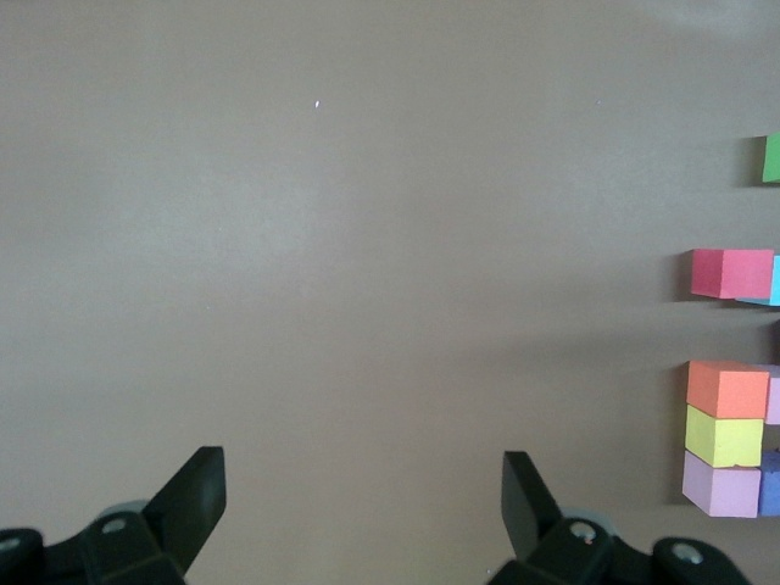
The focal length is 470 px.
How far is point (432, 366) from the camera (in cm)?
64.4
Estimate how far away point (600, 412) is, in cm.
64.6
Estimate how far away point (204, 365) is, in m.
0.65
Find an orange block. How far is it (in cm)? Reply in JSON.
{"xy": [724, 389], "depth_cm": 58.0}
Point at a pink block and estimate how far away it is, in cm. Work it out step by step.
Position in the image: (724, 273)
Edges: (731, 298), (733, 250)
Span in the image = √((733 - 731)² + (298 - 250)²) = 48 px
Actual span ≈ 5.7 cm
Depth = focal length · actual span / span in the image = 470 · 5.7 / 48 = 55.8 cm
